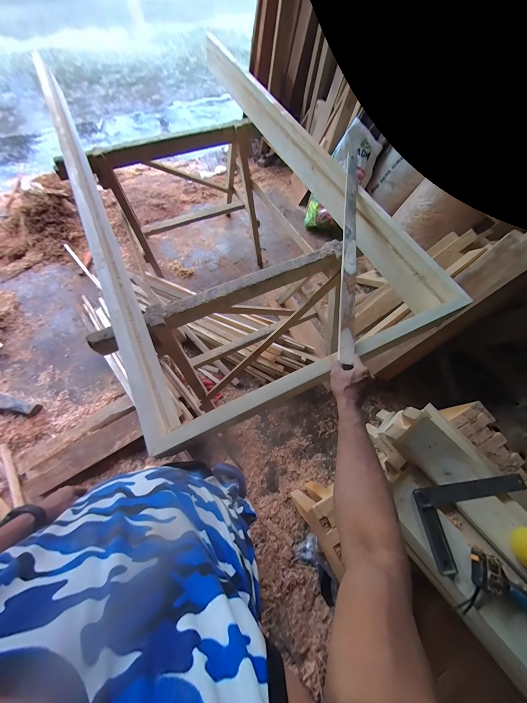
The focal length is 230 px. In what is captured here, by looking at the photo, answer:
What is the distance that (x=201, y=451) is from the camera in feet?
4.234

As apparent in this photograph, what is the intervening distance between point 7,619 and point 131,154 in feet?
5.426

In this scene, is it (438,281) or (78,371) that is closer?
(438,281)

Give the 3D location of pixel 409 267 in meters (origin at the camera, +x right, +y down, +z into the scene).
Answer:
(0.497, -0.285, 0.788)

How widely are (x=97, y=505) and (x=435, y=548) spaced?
77.7 cm

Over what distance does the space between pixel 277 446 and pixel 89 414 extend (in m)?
1.113

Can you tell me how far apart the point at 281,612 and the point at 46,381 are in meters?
1.807

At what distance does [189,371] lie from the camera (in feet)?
3.088

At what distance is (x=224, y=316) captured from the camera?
1.447 metres

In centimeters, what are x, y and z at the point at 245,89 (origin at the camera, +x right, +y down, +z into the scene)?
(-9.6, -136.2, 120.3)

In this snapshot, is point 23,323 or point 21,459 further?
point 23,323

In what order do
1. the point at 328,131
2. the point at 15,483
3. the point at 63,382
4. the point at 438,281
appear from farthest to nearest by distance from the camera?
the point at 328,131 > the point at 63,382 > the point at 15,483 > the point at 438,281

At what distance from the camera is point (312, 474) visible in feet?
4.225

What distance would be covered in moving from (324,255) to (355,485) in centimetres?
81.3

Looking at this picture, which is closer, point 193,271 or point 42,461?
point 42,461

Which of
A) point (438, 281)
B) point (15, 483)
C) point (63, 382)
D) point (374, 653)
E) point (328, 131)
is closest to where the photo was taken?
point (374, 653)

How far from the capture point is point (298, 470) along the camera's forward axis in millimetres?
1304

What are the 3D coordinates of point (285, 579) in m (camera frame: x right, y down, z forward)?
(0.105, 1.079, 1.094)

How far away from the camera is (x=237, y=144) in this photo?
126.3 centimetres

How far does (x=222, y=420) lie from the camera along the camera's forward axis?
527mm

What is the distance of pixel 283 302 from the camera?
1.668 m

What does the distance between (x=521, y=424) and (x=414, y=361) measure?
20.91 inches

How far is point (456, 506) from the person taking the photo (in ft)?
2.109
